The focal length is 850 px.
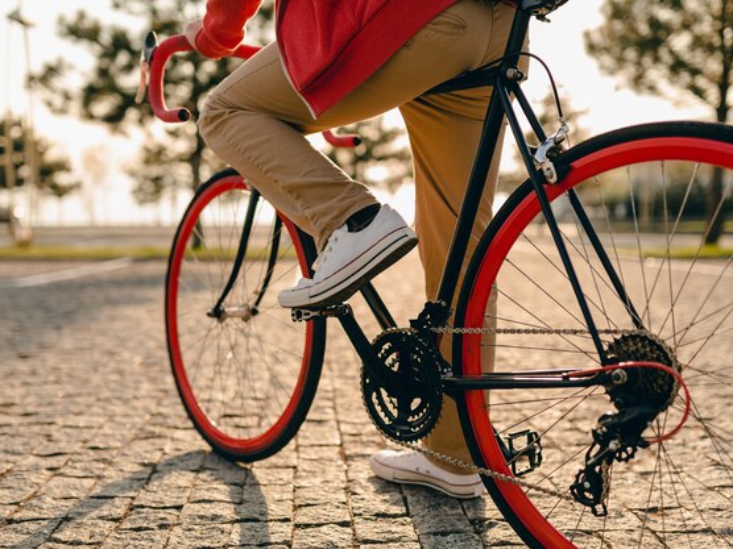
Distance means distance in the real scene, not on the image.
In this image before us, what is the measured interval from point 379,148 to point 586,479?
30011mm

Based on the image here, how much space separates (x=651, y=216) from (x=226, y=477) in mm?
66562

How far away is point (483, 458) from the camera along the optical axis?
7.27ft

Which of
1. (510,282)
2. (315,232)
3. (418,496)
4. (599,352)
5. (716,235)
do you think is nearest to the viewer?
(599,352)

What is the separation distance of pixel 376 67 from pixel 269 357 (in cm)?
353

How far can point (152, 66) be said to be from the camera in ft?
9.09

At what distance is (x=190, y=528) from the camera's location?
2.49 metres

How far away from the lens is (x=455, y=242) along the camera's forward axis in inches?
91.7

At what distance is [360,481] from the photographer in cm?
294

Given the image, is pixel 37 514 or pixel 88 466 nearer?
pixel 37 514

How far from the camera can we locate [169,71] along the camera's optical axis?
25.0 meters

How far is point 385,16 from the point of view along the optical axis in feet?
6.65

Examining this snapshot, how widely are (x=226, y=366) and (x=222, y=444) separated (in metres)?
1.22

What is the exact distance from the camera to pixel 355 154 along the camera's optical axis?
32.0 metres

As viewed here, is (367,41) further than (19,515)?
No

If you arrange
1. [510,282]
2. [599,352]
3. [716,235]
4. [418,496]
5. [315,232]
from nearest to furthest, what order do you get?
[599,352]
[315,232]
[418,496]
[510,282]
[716,235]

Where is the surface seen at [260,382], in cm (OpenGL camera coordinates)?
(-58, -59, -462)

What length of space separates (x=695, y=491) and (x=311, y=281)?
1488mm

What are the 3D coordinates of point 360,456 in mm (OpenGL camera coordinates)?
(-23, -700, -3270)

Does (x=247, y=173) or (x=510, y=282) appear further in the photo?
(x=510, y=282)

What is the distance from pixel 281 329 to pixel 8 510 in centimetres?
428

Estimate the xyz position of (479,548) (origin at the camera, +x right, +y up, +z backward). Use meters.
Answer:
(0.31, -0.75, -2.32)

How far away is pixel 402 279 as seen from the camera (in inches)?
489
